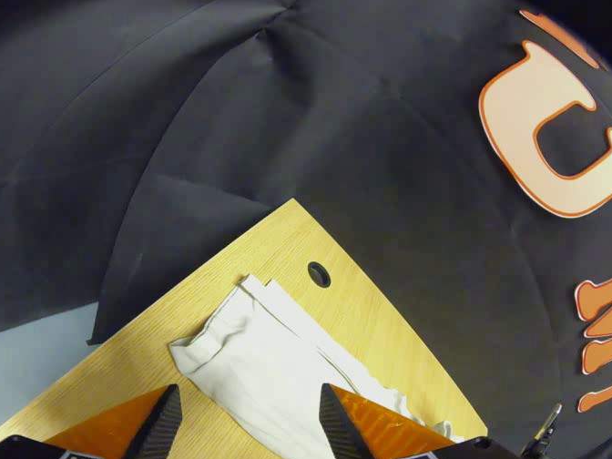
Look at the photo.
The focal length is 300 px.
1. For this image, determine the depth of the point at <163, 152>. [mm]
433
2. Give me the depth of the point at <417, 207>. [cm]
52.3
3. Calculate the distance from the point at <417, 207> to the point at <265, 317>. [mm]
359
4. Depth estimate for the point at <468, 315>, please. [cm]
56.2
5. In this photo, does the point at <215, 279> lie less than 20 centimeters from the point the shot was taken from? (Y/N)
N
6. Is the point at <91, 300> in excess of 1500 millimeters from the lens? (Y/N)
N
